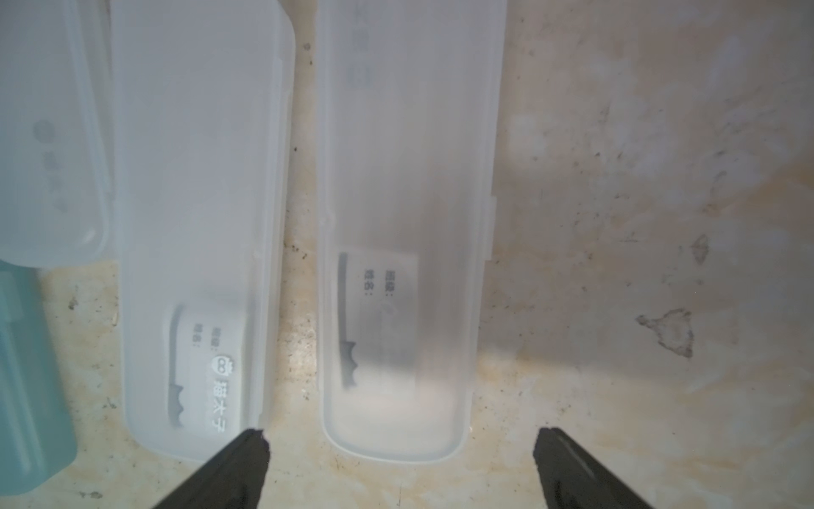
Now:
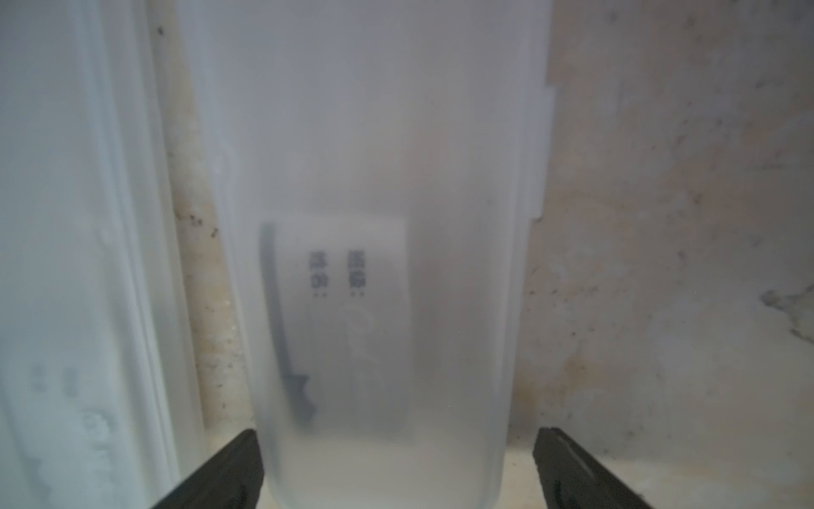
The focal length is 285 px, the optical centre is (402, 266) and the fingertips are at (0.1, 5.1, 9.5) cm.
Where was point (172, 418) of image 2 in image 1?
[263, 369]
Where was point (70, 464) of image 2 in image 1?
[199, 392]
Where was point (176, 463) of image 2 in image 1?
[261, 401]
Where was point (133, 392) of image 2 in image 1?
[248, 347]
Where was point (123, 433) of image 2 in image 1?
[238, 373]
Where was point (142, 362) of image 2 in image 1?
[254, 330]
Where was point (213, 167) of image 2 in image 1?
[320, 219]
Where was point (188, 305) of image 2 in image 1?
[280, 299]
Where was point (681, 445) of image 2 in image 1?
[597, 421]
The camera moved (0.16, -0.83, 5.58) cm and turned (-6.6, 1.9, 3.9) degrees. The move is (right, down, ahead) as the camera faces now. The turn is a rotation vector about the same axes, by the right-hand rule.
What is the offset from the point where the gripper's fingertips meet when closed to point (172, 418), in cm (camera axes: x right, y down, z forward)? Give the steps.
Match in image 1: (263, 369)
Lens distortion: small
Corrected for the turn = (263, 369) rotated by (6.6, -1.9, -3.9) degrees = (263, 344)
Parallax in x = 263 - 172 = 91 px
Pixels from centre = 263 - 402 = -139 px
Depth = (focal length × move right - pixels from centre × move ahead) / parallax = (285 × 0.16 - (-139) × 5.58) / 91 = (45.6 - (-775.62)) / 91 = 821.22 / 91 = 9.0 cm
Right of the camera ≈ -7.3 cm
Down from the camera ≈ 4.5 cm
Offset = (right, down, depth) - fingertips = (-7.3, 4.5, 9.0) - (0.1, 5.1, 9.5) = (-7.4, -0.6, -0.5) cm
Between the fingers? no
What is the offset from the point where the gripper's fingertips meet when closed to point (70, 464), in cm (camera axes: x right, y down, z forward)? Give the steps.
Match in image 1: (199, 392)
Lens distortion: small
Corrected for the turn = (199, 392) rotated by (6.6, -1.9, -3.9) degrees = (202, 370)
Parallax in x = 202 - 70 = 132 px
Pixels from centre = 202 - 402 = -200 px
Depth = (focal length × move right - pixels from centre × move ahead) / parallax = (285 × 0.16 - (-200) × 5.58) / 132 = (45.6 - (-1116)) / 132 = 1161.6 / 132 = 8.8 cm
Right of the camera ≈ -10.3 cm
Down from the camera ≈ 5.7 cm
Offset = (right, down, depth) - fingertips = (-10.3, 5.7, 8.8) - (0.1, 5.1, 9.5) = (-10.4, 0.6, -0.7) cm
Between the fingers? no
